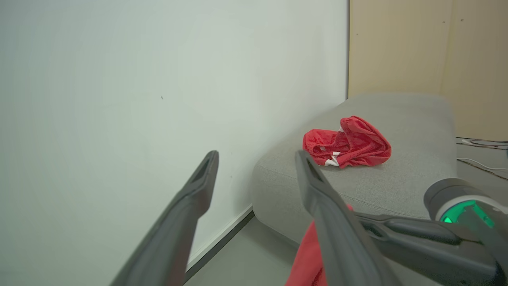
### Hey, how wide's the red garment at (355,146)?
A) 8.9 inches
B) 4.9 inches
B)

